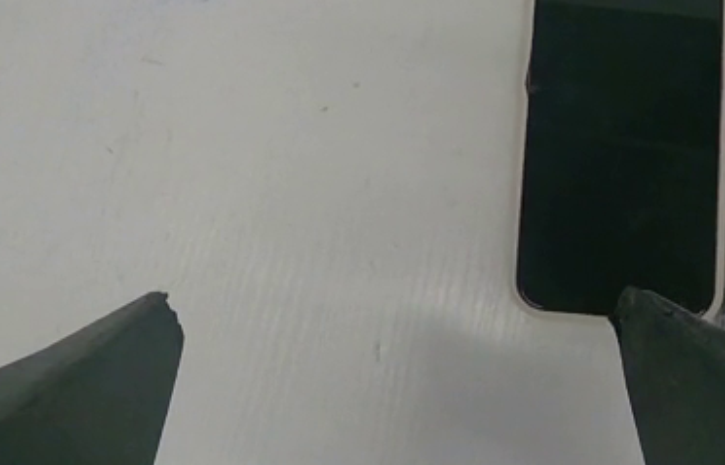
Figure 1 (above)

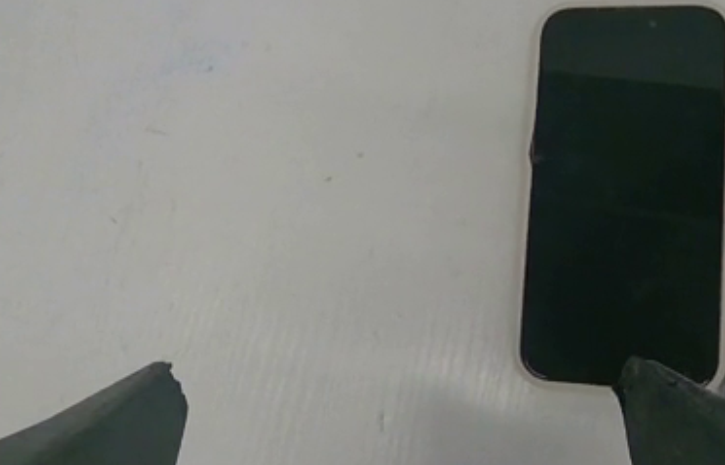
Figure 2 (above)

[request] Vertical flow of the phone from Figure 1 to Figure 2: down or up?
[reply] down
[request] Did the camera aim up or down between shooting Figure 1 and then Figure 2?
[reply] up
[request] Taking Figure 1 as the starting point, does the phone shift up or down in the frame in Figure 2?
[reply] down
